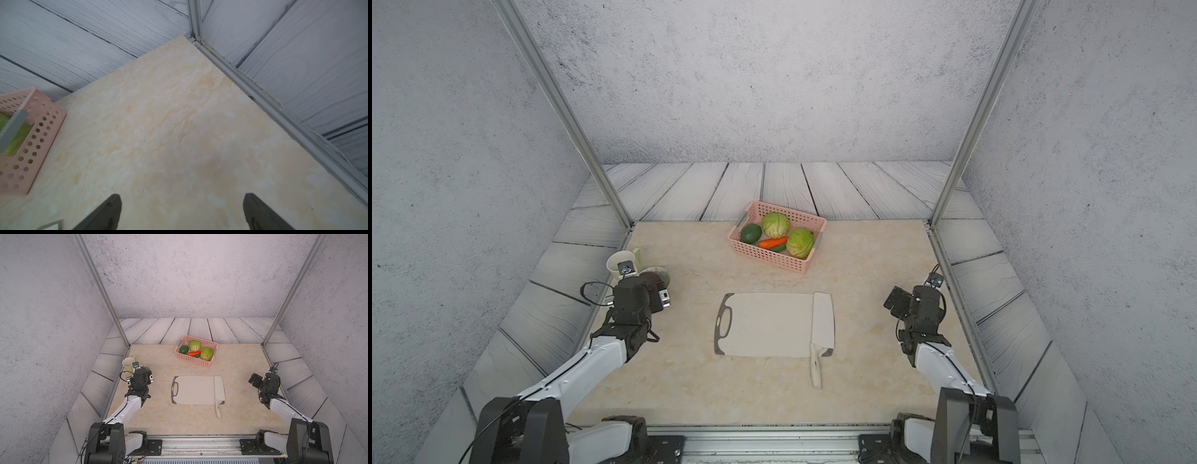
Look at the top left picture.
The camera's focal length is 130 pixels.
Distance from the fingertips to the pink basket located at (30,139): 13.5 inches.
